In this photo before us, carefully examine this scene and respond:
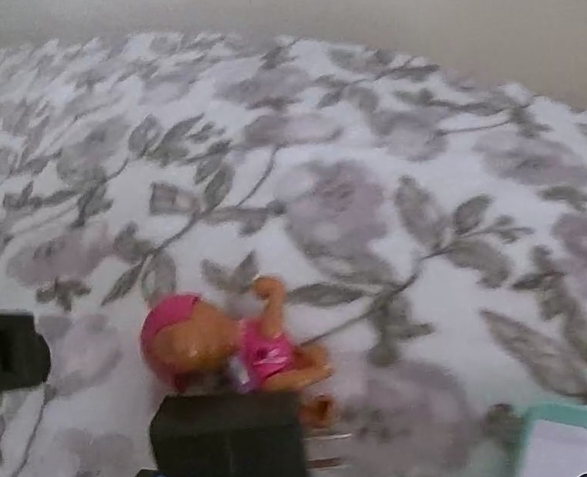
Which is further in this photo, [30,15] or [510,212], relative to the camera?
[30,15]

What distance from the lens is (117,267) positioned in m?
0.244

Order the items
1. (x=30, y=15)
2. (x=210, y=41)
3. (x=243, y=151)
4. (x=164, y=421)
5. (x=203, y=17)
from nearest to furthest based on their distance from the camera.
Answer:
(x=164, y=421) → (x=243, y=151) → (x=210, y=41) → (x=203, y=17) → (x=30, y=15)

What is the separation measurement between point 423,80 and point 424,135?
0.257 ft

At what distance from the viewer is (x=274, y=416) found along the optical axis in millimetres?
141

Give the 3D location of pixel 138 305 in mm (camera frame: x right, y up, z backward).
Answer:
(-77, -31, -224)

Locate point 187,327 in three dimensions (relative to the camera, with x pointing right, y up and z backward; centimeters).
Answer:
(-4.0, -3.2, -17.0)

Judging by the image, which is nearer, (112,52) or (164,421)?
(164,421)

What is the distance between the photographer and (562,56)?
0.328m

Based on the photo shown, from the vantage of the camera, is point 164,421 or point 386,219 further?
point 386,219

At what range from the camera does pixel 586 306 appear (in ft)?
0.631

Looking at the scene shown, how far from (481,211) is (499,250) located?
1.14 inches

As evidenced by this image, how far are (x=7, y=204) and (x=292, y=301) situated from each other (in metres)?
0.244

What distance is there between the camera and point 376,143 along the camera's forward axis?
28.9cm

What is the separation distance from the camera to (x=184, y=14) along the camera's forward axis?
1.603 feet

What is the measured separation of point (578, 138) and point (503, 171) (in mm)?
83

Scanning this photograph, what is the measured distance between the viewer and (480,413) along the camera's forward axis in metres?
0.166

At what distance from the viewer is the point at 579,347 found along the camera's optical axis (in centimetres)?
17.8

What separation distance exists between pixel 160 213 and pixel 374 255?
0.126 metres

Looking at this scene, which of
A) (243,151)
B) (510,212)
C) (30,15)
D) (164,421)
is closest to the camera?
(164,421)

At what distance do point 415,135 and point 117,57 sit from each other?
342 mm

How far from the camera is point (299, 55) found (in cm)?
38.9

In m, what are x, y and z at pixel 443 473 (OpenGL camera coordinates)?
(0.055, -0.086, -0.152)
